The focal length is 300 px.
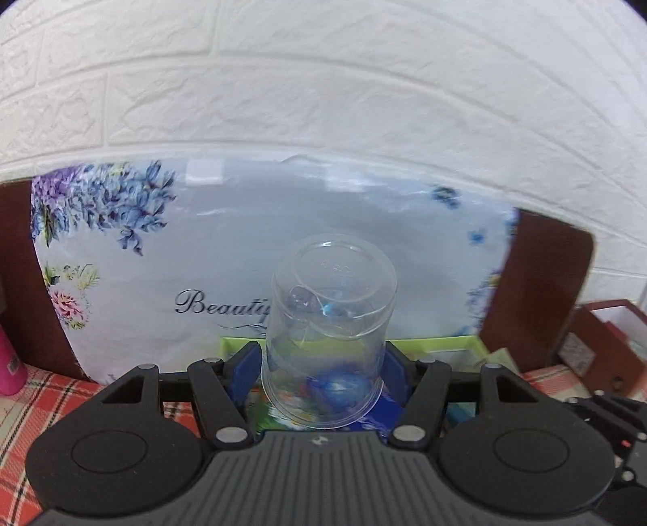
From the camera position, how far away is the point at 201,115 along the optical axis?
0.20 metres

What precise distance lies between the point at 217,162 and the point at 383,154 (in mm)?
135

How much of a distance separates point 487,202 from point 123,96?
34.0 centimetres

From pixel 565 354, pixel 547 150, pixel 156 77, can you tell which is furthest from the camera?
pixel 565 354

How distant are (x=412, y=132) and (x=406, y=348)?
0.696ft

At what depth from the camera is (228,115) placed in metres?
0.20

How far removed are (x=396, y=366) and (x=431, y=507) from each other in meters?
0.08

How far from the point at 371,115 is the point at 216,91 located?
0.13m

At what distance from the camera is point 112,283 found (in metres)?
0.23

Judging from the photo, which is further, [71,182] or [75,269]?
[75,269]

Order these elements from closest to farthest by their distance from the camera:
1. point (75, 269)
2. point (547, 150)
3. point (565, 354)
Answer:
1. point (75, 269)
2. point (547, 150)
3. point (565, 354)

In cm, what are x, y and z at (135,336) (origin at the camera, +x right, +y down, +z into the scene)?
(-18.5, 6.3, 25.8)

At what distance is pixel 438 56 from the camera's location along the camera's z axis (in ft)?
0.65

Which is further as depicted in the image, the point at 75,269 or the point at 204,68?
the point at 75,269

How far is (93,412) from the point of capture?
2.19 inches

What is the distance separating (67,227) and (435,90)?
34.8 cm

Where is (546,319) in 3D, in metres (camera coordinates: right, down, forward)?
(0.326, 0.066, 0.338)

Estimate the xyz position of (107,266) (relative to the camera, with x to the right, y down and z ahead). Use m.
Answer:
(-0.188, -0.006, 0.219)

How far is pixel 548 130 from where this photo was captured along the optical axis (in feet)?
0.78

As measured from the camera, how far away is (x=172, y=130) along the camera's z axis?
0.20m

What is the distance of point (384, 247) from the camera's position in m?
0.25

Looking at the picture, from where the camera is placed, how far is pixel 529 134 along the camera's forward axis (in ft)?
0.78
